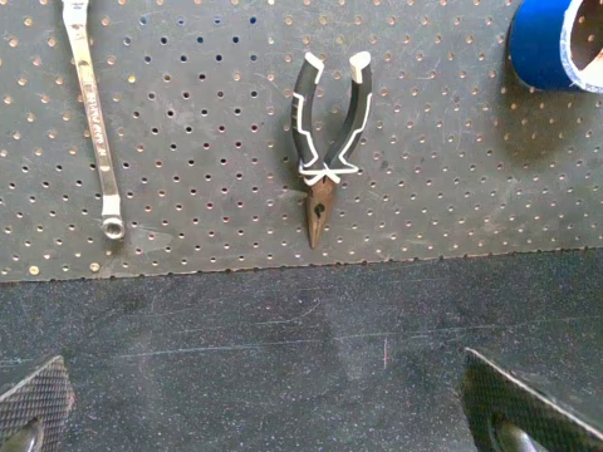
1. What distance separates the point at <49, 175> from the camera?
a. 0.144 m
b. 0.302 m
b.
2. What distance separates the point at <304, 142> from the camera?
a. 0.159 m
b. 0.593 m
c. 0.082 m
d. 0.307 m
d.
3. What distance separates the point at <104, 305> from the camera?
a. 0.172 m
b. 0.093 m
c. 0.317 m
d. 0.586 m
c.
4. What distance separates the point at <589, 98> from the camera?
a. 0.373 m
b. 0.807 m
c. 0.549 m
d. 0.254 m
a.
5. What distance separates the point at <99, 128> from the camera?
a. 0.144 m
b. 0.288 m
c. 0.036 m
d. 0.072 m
b.
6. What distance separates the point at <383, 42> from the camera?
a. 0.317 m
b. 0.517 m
a.
